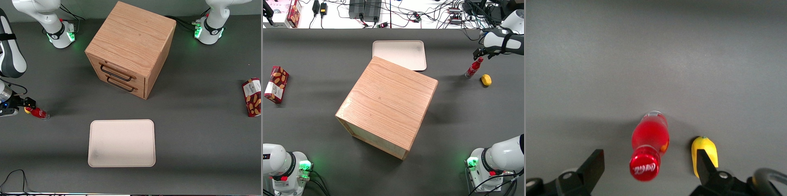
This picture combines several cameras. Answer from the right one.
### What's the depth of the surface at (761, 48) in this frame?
312 mm

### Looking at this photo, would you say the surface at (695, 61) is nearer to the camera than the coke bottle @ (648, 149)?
no

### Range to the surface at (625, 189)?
329 mm

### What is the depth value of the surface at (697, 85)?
317 mm

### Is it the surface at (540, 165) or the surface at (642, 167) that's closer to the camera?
the surface at (642, 167)

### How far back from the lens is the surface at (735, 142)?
322 mm

